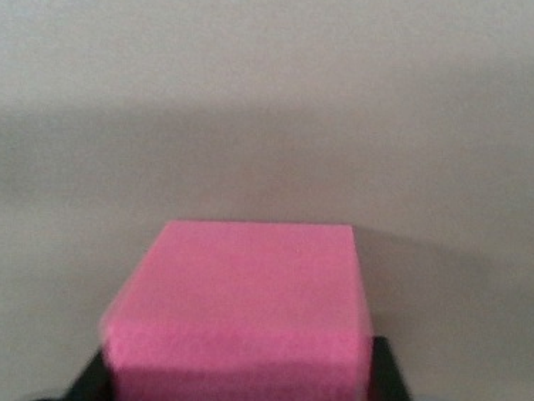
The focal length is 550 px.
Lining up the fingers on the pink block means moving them 0 mm to the left and 29 mm up.
